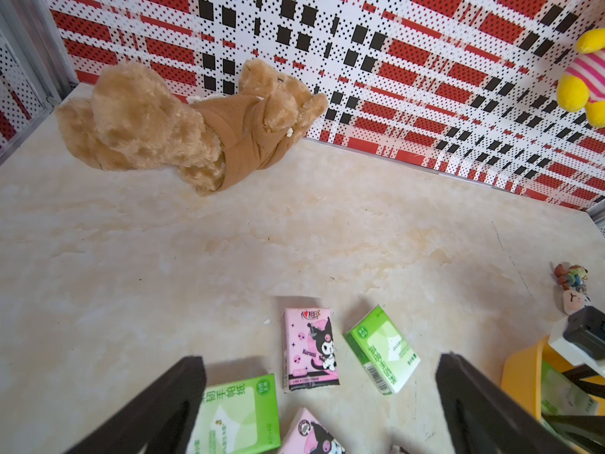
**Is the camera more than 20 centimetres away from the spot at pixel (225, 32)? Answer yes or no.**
Yes

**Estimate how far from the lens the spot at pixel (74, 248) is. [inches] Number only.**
11.4

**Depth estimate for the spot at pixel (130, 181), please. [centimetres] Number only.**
34.6

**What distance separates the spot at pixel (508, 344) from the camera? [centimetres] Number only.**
35.0

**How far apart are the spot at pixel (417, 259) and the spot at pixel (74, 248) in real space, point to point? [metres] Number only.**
0.439

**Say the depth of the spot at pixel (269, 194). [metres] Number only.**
0.390

